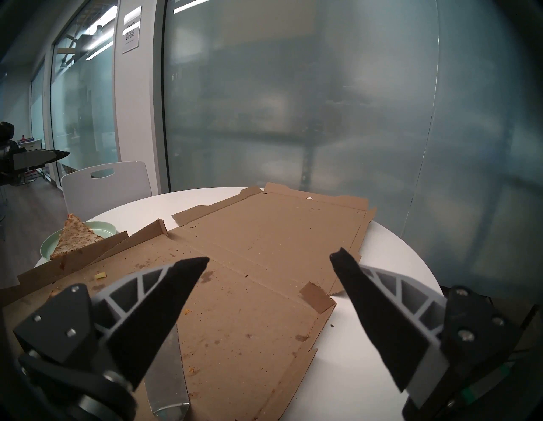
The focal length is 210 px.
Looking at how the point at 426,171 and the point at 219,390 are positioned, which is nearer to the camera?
the point at 219,390

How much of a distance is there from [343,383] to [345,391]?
0.035ft

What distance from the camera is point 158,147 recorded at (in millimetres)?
1220

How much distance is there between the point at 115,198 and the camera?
1020 millimetres

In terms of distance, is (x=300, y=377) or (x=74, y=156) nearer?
(x=300, y=377)

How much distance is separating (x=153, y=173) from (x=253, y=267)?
1.208m

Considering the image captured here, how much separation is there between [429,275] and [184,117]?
1.285m

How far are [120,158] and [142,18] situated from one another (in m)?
0.989

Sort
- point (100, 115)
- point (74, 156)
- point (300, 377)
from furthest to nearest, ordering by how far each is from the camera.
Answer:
point (74, 156), point (100, 115), point (300, 377)

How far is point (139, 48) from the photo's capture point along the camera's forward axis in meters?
1.048

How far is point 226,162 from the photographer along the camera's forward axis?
1.100 metres

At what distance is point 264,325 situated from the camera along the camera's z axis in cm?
28.3

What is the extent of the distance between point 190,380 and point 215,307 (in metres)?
0.114

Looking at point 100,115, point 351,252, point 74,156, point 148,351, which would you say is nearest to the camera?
point 148,351

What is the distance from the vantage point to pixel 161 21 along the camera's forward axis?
0.967 m

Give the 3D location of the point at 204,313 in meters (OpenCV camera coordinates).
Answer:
(-0.096, 0.161, 0.294)

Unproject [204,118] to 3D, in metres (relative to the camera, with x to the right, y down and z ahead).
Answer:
(-0.343, -0.471, 1.072)

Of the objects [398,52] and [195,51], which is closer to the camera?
[398,52]

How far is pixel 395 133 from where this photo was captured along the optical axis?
27.25 inches

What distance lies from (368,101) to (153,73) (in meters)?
1.147

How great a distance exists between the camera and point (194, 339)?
0.254 meters

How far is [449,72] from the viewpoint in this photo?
53.3 centimetres

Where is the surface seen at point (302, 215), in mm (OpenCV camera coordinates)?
(107, 29, 639)
